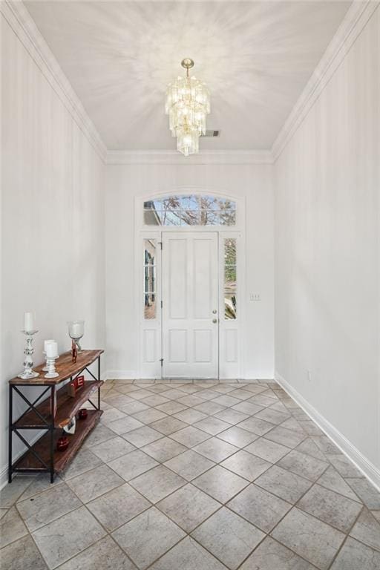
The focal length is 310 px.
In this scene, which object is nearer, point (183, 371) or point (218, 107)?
point (218, 107)

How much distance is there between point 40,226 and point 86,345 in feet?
5.68

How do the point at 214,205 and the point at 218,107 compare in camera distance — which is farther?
the point at 214,205

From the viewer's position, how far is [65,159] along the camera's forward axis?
3.27 meters

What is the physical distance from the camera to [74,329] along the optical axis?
2920 mm

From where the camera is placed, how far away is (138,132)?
4094 millimetres

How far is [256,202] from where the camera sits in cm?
473

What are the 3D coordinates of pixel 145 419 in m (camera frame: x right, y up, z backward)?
(-0.46, -1.39, -3.22)

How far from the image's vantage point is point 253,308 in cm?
469

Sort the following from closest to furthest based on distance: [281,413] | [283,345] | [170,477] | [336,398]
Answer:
1. [170,477]
2. [336,398]
3. [281,413]
4. [283,345]

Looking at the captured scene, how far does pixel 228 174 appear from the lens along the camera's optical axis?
15.5 ft

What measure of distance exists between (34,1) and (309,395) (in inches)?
164

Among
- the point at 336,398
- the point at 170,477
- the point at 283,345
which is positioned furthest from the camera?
the point at 283,345

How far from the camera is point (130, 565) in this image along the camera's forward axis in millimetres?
1537

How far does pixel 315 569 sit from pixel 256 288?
347cm

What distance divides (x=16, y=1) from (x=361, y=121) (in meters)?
2.60

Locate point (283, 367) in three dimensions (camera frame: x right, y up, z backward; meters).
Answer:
(1.27, -1.12, -4.22)

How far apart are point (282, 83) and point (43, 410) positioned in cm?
369

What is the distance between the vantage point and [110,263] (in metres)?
4.71

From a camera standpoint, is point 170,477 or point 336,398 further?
point 336,398

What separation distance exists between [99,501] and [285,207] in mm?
3734

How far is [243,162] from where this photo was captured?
4.73 metres

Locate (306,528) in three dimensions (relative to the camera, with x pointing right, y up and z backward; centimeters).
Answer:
(66, -138, -177)
